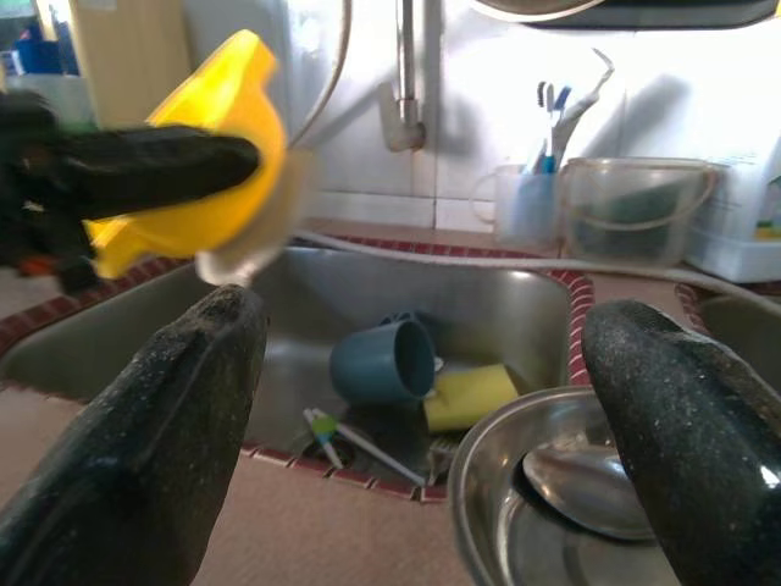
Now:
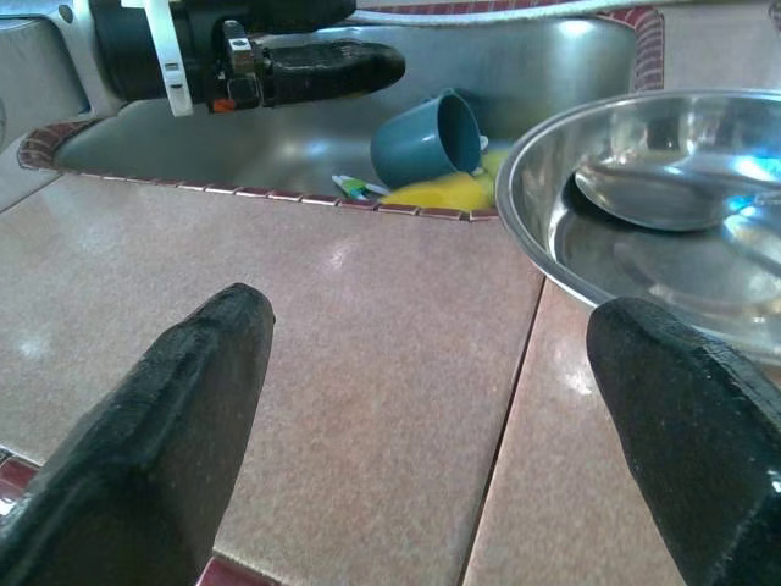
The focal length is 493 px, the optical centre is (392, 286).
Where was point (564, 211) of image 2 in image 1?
[514, 500]
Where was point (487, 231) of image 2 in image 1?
[439, 518]
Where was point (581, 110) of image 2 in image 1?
[527, 400]
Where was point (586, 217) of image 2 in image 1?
[535, 509]
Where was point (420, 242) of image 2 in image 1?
[370, 526]
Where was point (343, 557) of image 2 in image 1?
out of view
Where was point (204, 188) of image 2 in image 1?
hidden
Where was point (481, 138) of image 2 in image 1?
[436, 360]
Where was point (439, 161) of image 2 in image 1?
[394, 383]
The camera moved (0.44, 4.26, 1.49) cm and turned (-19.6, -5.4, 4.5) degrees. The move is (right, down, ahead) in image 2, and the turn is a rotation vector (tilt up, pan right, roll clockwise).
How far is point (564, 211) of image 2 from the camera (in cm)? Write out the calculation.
In image 1: (514, 500)
Lens distortion: small
Without the rotation = (514, 500) rotated by (19.6, 5.4, -4.5) degrees = (562, 311)
Disparity in y = 311 - 211 = 100 px
Pixels from centre = 311 - 286 = 25 px
Depth = (focal length × move down - pixels from centre × move ahead) / disparity = (493 × 4.26 - 25 × 1.49) / 100 = (2100.18 - 37.25) / 100 = 2062.93 / 100 = 20.6 cm
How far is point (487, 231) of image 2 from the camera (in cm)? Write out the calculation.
In image 1: (439, 518)
Lens distortion: small
Without the rotation = (439, 518) rotated by (19.6, 5.4, -4.5) degrees = (491, 331)
Disparity in y = 331 - 231 = 100 px
Pixels from centre = 331 - 286 = 45 px
Depth = (focal length × move down - pixels from centre × move ahead) / disparity = (493 × 4.26 - 45 × 1.49) / 100 = (2100.18 - 67.05) / 100 = 2033.13 / 100 = 20.3 cm
